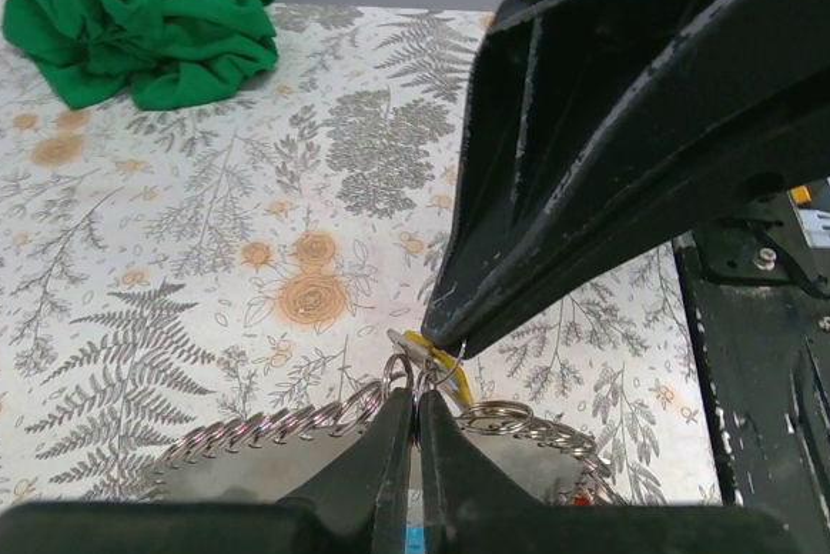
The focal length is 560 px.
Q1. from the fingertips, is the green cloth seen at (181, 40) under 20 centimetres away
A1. Nope.

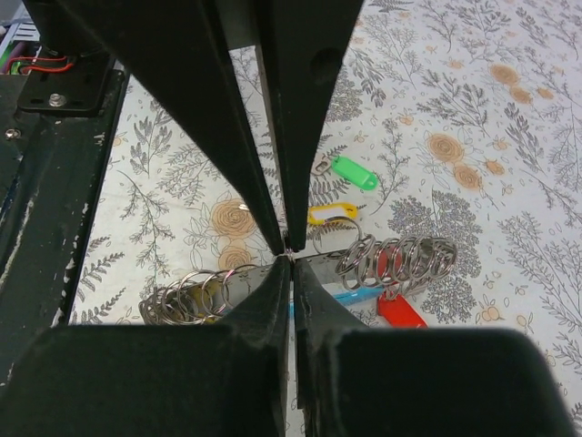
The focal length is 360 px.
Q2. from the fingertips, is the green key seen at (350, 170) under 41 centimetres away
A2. Yep.

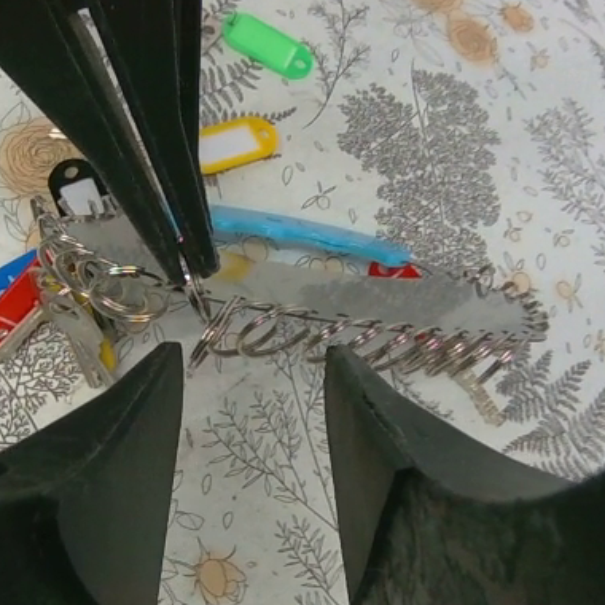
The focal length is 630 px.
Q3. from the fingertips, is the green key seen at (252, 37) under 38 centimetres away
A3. Yep.

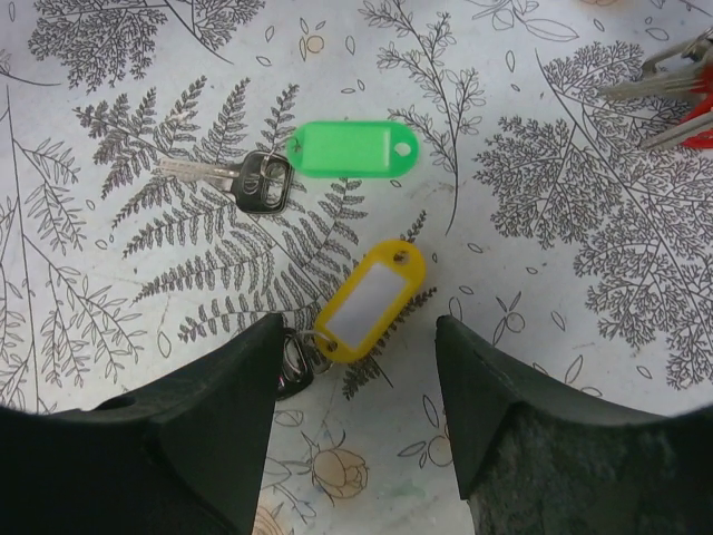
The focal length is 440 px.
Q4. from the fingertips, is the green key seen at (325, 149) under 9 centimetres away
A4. Yep.

